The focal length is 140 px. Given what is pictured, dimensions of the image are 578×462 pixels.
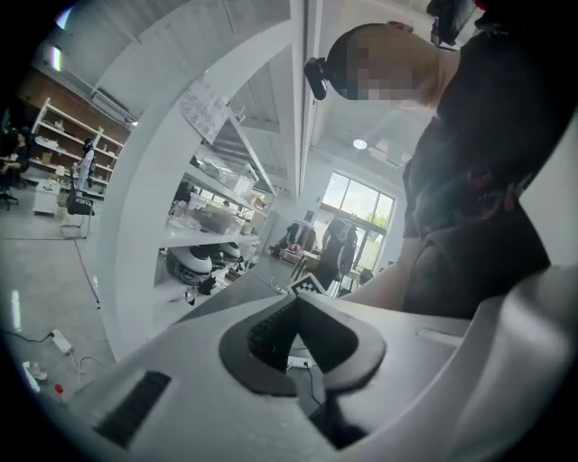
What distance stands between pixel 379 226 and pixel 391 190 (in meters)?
1.91

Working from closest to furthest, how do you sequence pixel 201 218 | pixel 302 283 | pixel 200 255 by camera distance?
pixel 302 283 < pixel 200 255 < pixel 201 218

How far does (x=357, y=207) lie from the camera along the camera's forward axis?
19.459 feet

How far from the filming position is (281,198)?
5979 mm

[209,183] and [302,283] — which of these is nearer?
[302,283]

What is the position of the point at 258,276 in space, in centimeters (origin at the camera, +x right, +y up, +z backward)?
(-62.6, -91.4, -250.4)

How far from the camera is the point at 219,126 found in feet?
1.79

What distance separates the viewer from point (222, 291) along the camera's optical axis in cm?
152.9

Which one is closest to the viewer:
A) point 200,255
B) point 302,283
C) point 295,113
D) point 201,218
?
point 302,283

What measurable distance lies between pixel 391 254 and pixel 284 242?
493.4 centimetres

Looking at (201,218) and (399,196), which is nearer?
(201,218)

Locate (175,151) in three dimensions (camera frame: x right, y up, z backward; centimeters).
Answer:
(-45.5, 30.8, -39.7)

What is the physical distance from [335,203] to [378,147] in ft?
9.98

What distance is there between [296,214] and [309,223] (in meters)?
0.68

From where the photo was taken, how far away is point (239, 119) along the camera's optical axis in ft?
2.78

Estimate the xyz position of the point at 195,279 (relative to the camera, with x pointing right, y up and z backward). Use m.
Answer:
(-0.786, -0.413, -0.950)

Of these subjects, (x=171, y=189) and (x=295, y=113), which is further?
(x=295, y=113)

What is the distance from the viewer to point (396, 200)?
5.59 meters

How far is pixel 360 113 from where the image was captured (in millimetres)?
3427

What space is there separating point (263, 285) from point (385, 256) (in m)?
5.80

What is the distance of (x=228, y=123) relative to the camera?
74.6cm

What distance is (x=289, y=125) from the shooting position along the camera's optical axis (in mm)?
1757

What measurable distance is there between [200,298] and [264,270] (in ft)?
5.59
